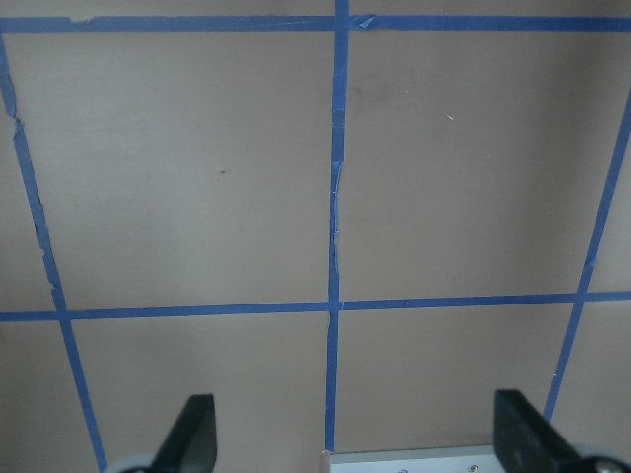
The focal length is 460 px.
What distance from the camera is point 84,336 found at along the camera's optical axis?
0.420 metres

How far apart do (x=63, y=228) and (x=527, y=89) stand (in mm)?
389

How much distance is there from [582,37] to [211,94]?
28.2cm

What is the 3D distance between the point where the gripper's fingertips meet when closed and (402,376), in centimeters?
32.5

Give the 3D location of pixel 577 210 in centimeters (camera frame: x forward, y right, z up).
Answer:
(40.2, 22.9, 2.5)

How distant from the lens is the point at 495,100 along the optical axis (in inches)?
14.08

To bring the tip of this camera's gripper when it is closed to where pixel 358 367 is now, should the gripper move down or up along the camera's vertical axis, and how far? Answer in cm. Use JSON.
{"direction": "down", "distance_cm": 7.1}

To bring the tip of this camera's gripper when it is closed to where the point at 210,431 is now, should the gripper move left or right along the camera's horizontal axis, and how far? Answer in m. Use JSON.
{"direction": "left", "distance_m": 0.045}

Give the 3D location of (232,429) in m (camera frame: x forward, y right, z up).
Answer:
(0.479, -0.089, -0.200)

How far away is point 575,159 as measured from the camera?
1.254ft

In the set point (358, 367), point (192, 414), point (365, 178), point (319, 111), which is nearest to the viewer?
point (192, 414)

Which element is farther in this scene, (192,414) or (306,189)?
(306,189)

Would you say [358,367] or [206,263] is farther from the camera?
[358,367]

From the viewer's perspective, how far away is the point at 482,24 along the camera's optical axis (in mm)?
334

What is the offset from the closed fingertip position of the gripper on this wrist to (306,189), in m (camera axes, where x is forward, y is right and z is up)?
(0.217, -0.021, 0.098)

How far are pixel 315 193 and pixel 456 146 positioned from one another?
4.78 inches

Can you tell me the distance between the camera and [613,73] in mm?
355

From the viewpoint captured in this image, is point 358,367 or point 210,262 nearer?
point 210,262

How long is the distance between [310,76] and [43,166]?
218 mm

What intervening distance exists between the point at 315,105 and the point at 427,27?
0.322 feet

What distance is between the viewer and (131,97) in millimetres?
339

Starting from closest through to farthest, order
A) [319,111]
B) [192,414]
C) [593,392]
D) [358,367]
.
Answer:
1. [192,414]
2. [319,111]
3. [358,367]
4. [593,392]

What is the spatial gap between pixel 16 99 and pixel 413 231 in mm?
326

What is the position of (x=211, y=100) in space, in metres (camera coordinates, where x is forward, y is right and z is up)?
(0.344, -0.079, 0.104)

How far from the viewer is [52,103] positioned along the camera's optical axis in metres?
0.337

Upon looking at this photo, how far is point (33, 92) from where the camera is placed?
33.3 cm

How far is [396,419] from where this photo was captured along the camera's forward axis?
489mm
